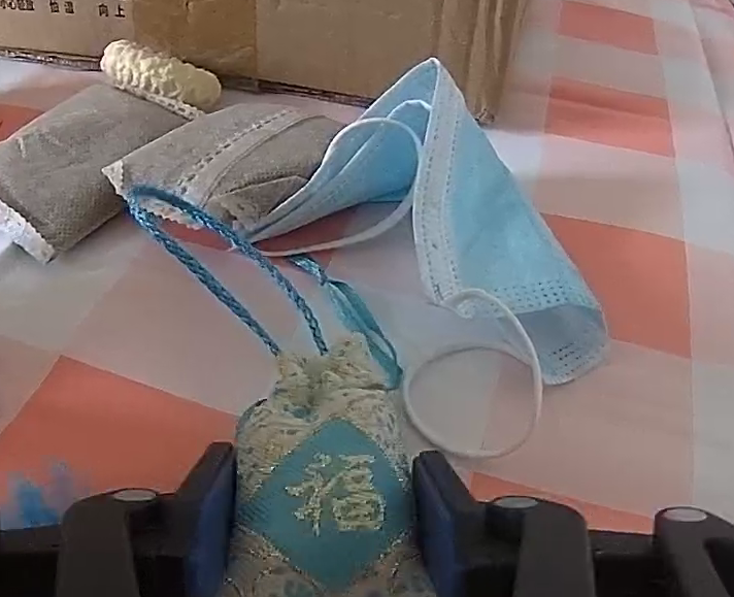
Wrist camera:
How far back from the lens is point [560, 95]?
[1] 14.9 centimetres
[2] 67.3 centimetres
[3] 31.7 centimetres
3
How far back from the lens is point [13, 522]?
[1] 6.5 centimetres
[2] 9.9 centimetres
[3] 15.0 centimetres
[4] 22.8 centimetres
3
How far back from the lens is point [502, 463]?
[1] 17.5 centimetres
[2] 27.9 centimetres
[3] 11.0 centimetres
1
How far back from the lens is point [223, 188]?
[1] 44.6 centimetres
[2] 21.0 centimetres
2
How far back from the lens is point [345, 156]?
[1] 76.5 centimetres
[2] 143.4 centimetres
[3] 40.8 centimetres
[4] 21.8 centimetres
4
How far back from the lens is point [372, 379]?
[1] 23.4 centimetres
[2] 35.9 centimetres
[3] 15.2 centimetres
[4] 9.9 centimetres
3
